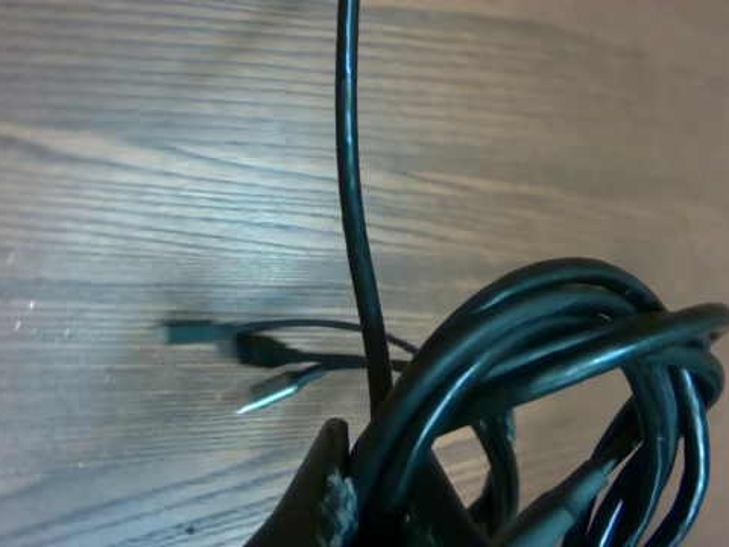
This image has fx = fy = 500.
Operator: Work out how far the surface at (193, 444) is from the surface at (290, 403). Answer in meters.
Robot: Somewhere around 0.054 meters.
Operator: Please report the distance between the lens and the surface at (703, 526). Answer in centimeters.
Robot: Roughly 38.8 centimeters.
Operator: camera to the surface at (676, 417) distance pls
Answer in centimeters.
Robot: Roughly 9.5 centimeters.
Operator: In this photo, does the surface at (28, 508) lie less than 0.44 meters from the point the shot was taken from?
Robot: Yep
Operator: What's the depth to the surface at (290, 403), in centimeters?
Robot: 27.7 centimeters or so.
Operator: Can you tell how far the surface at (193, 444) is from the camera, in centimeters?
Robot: I'd estimate 26.0 centimeters.
